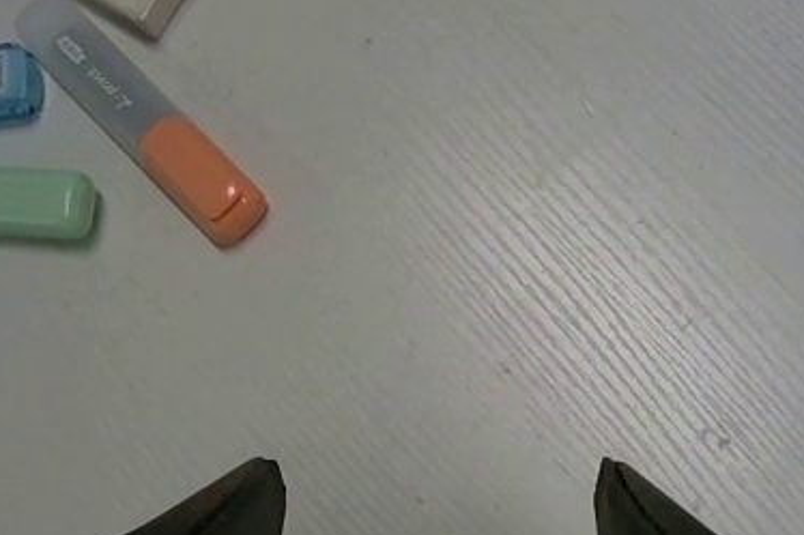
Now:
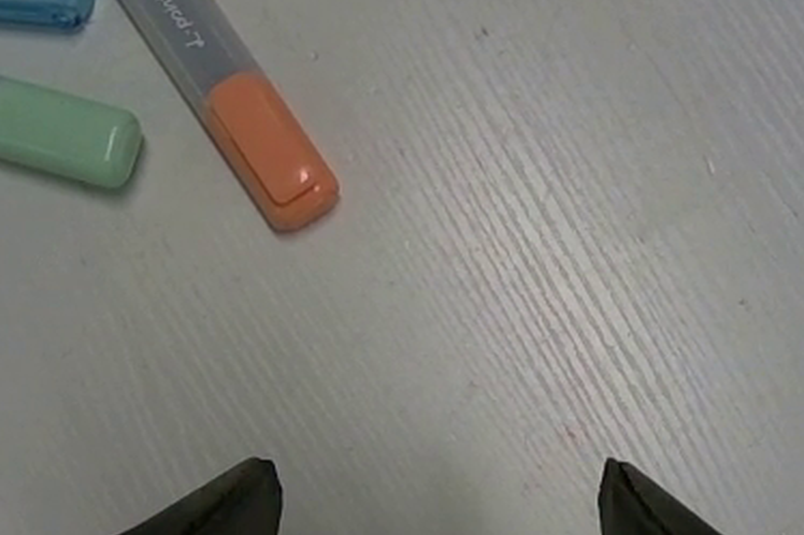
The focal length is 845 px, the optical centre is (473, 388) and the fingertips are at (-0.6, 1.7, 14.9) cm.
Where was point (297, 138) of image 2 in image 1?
[220, 162]
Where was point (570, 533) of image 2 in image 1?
[524, 458]
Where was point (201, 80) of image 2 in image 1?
[134, 133]
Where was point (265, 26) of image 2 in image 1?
[183, 78]
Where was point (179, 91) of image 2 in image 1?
[121, 147]
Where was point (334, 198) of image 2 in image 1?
[262, 207]
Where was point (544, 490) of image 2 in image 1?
[493, 425]
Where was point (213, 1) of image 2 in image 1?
[135, 66]
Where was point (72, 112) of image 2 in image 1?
[33, 182]
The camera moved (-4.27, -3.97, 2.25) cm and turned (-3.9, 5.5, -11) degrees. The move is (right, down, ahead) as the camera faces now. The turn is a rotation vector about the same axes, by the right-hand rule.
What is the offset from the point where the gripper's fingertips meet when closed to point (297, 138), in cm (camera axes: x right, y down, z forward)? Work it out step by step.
In image 1: (220, 162)
Lens distortion: small
Without the rotation = (220, 162) rotated by (3.9, -5.5, 11) degrees = (179, 36)
Parallax in x = 179 − 297 = -118 px
Pixels from centre = 179 − 473 = -294 px
Depth = (focal length × move right − pixels from centre × move ahead) ÷ parallax = (845 × (-4.27) − (-294) × 2.25) ÷ (-118) = (-3608.15 − (-661.5)) ÷ (-118) = -2946.65 ÷ (-118) = 25.0 cm
Right of the camera = (x − centre x) × depth ÷ focal length = (297 − 473) × 25.0 ÷ 845 = -5.2 cm
Down from the camera = (y − centre y) × depth ÷ focal length = (138 − 388) × 25.0 ÷ 845 = -7.4 cm
Offset = (right, down, depth) − fingertips = (-5.2, -7.4, 25.0) − (-0.6, 1.7, 14.9) = (-4.6, -9.1, 10.1) cm
Would closing now pinch that exact spot? no
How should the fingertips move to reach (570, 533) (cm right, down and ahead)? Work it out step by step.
In image 1: (524, 458)
Lens distortion: small
Without the rotation = (524, 458) rotated by (3.9, -5.5, 11) degrees = (435, 401)
Parallax in x = 435 − 570 = -135 px
Pixels from centre = 435 − 473 = -38 px
Depth = (focal length × move right − pixels from centre × move ahead) ÷ parallax = (845 × (-4.27) − (-38) × 2.25) ÷ (-135) = (-3608.15 − (-85.5)) ÷ (-135) = -3522.65 ÷ (-135) = 26.1 cm
Right of the camera = (x − centre x) × depth ÷ focal length = (570 − 473) × 26.1 ÷ 845 = 3.0 cm
Down from the camera = (y − centre y) × depth ÷ focal length = (533 − 388) × 26.1 ÷ 845 = 4.5 cm
Offset = (right, down, depth) − fingertips = (3.0, 4.5, 26.1) − (-0.6, 1.7, 14.9) = (3.6, 2.8, 11.2) cm
Would closing now pinch that exact spot? no
